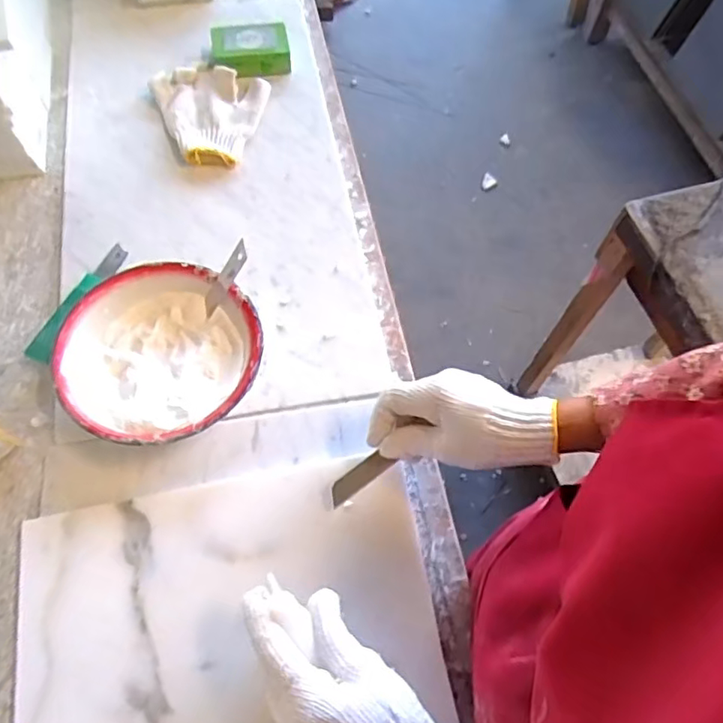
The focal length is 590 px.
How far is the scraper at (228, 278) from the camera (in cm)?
53.1
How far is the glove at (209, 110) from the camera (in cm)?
68.6
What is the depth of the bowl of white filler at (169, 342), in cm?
52.7
